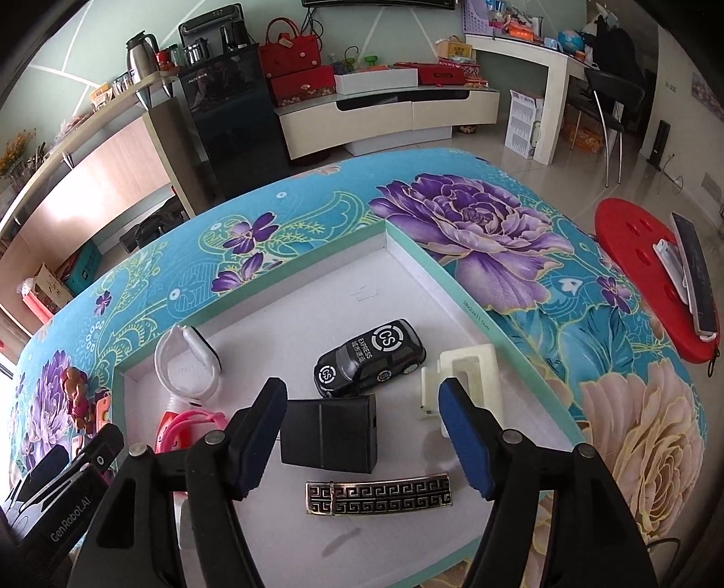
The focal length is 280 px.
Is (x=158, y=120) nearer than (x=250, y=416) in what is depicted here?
No

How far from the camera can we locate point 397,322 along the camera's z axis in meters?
0.17

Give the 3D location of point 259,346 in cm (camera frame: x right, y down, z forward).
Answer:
(-7.8, 2.7, 20.5)

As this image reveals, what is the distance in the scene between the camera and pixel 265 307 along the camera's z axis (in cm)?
22.6

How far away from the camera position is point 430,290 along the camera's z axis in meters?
0.21

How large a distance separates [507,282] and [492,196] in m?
0.13

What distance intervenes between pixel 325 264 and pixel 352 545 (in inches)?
8.28

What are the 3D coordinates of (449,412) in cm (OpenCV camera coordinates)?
(3.4, 3.9, 9.7)

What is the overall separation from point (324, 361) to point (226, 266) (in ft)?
0.55

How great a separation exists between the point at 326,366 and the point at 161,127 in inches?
39.23

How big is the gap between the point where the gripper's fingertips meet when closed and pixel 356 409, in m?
0.02

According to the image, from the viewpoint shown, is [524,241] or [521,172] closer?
[524,241]

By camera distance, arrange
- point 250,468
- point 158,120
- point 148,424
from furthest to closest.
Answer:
point 158,120 > point 148,424 > point 250,468

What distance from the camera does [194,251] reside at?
28.3cm

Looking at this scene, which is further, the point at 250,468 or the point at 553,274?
the point at 553,274

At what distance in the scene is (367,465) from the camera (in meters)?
0.12

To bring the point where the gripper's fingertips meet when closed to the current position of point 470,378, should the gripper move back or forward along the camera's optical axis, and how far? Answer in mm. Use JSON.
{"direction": "forward", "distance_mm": 19}

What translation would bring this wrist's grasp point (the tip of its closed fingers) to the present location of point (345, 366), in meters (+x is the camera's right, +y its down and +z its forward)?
(-0.010, -0.004, 0.035)

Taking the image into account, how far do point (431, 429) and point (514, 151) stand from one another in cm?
175.2

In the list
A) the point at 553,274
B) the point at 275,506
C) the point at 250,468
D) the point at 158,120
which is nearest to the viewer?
the point at 250,468

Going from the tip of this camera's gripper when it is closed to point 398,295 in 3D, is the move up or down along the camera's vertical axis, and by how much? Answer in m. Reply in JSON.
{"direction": "up", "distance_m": 0.049}

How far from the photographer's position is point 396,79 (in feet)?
3.26

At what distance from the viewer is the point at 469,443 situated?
76 millimetres

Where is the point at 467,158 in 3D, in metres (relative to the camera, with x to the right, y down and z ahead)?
(0.160, -0.229, 0.349)

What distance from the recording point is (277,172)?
109.7cm

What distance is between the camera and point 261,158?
1017mm

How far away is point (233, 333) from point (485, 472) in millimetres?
210
